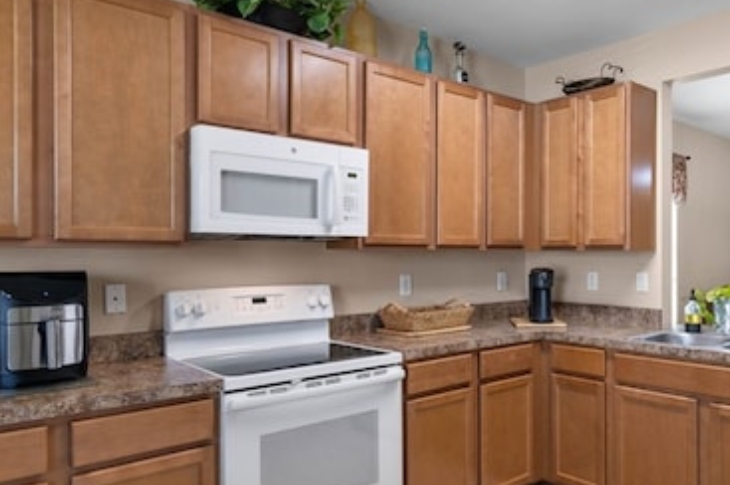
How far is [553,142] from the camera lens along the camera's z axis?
3318 millimetres

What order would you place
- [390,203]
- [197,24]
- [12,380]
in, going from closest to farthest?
[12,380], [197,24], [390,203]

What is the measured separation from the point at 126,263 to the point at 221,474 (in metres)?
0.94

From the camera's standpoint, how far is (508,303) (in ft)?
12.1

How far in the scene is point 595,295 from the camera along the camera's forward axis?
3386 mm

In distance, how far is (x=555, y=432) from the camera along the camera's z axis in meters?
2.92

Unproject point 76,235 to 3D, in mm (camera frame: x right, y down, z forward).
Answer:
(-934, -17, 2045)

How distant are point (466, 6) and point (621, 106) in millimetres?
985

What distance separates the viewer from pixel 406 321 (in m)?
2.89

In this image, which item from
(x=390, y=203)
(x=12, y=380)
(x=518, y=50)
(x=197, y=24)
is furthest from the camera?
(x=518, y=50)

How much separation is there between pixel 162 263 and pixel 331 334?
879 millimetres

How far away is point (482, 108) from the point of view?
3.19 m

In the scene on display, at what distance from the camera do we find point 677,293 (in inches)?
201

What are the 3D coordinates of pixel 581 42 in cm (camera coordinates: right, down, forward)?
(131, -119, 331)

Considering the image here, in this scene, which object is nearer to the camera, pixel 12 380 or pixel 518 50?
pixel 12 380

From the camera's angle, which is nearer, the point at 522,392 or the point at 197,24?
the point at 197,24

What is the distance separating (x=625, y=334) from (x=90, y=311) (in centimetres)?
247

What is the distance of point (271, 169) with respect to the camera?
7.71 feet

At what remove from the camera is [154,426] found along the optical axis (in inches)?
73.6

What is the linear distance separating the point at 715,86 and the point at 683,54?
61.3 inches

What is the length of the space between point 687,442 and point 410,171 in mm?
1827

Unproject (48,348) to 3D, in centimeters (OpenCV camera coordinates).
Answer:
(-96, 34, 191)

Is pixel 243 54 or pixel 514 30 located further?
pixel 514 30
